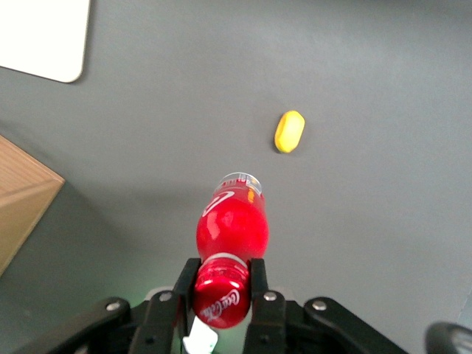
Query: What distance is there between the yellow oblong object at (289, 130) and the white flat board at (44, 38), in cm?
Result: 50.7
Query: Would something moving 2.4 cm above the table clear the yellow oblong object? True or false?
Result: False.
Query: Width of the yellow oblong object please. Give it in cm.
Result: 5.0
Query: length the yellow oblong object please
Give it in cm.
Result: 8.4
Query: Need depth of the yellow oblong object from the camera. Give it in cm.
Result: 55.7
